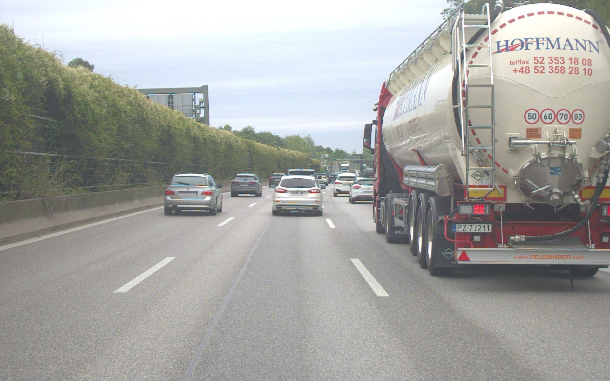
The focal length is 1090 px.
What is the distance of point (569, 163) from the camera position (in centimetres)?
1275

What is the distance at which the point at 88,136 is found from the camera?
34.8 meters

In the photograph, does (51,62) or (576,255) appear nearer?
(576,255)

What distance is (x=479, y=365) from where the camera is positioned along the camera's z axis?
875cm

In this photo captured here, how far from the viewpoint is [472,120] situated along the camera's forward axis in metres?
13.4

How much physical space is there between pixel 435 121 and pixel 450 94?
2.41 m

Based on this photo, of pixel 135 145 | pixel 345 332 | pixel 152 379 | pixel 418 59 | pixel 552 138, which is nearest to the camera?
pixel 152 379

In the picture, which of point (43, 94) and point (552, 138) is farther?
point (43, 94)

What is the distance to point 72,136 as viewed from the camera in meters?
32.8

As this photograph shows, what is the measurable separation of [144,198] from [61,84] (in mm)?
12270

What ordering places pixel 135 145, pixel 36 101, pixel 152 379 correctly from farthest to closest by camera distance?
pixel 135 145 → pixel 36 101 → pixel 152 379

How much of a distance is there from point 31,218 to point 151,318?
48.3 ft

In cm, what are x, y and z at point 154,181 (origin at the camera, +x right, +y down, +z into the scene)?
(-665, -22, 4864)

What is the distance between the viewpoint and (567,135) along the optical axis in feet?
41.8

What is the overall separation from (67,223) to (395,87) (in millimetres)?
9190

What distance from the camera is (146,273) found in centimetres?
1615

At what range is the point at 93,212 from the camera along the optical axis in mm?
32101

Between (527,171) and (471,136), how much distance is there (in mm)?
813

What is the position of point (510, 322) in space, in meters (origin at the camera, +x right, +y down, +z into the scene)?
(2.13, 1.38, 11.18)

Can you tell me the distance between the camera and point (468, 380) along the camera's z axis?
804cm

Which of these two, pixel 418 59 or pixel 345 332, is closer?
pixel 345 332

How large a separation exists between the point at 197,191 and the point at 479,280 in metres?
24.0

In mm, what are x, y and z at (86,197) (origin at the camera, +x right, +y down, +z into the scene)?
(-6340, 315, 31860)
